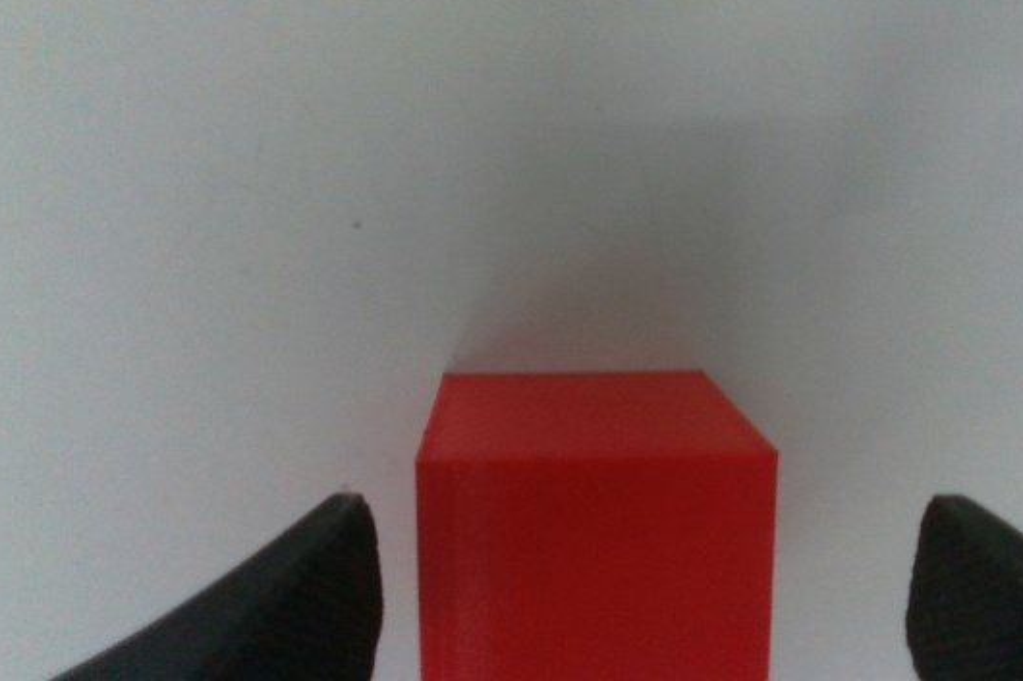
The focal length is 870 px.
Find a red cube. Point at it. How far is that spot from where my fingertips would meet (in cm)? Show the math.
Where the fingertips would meet: at (647, 564), depth ≈ 11.9 cm
Red cube: at (595, 517), depth ≈ 12.1 cm
Forward = object depth − fingertip depth = 12.1 − 11.9 = 0.2 cm
Right of the fingertips ≈ -0.7 cm
Down from the fingertips ≈ -0.6 cm
Total distance = √(forward² + right² + down²) = √(0.2² + (-0.7)² + (-0.6)²) = 0.9 cm
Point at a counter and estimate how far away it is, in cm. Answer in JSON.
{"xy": [230, 217], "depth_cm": 15.5}
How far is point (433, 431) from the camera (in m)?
0.133
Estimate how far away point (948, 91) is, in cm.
16.5
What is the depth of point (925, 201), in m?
0.168
